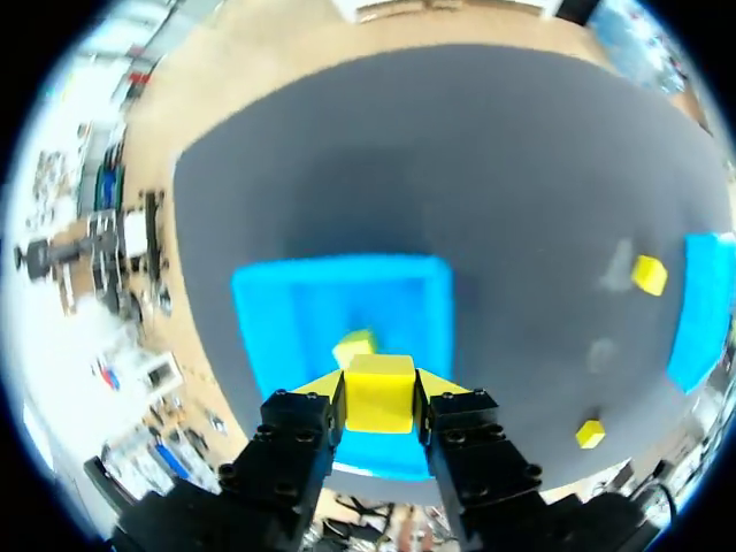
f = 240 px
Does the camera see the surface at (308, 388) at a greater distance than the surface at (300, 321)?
nope
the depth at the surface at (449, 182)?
about 19.2 cm
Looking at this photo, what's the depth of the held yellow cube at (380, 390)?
about 10.0 cm
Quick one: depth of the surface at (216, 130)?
about 23.1 cm
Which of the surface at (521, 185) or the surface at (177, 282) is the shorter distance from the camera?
the surface at (521, 185)
